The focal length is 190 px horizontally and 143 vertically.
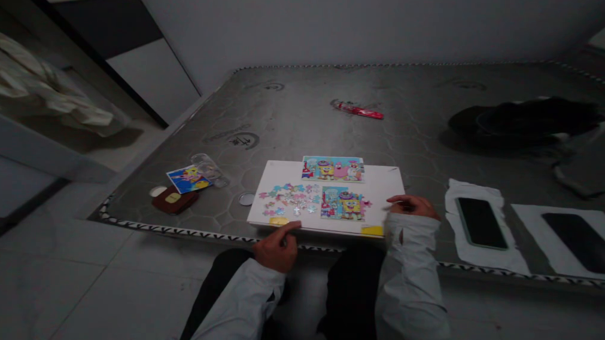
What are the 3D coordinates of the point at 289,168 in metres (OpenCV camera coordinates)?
(-0.036, -0.006, 0.490)

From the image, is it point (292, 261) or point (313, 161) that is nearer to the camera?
point (292, 261)

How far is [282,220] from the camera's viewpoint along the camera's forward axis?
0.404 metres

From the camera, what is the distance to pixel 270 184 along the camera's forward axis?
46.0 centimetres

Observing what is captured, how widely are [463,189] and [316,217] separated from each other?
47.9 centimetres

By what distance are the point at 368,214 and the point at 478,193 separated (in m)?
0.398

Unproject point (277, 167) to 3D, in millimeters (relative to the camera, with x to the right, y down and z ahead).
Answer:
(-69, -8, 491)

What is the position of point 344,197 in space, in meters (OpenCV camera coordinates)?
(0.096, 0.084, 0.433)

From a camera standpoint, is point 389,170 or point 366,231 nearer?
point 366,231

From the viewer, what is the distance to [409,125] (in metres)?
0.799

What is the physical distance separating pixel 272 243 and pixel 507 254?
0.561m

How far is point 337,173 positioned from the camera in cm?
47.6

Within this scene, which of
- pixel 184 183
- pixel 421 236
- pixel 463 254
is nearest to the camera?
pixel 421 236

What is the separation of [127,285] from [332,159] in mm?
1183

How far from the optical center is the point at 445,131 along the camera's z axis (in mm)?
757

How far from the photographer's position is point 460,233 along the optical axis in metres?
0.497

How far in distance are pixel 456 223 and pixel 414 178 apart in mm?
186

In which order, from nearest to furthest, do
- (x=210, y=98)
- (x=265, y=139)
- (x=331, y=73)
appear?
(x=265, y=139), (x=210, y=98), (x=331, y=73)

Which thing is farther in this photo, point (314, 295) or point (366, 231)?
point (314, 295)

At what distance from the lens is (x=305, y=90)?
1.035 m

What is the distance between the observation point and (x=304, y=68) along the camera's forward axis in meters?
1.231

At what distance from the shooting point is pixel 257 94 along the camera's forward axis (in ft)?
3.330

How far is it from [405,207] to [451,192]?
0.306 m
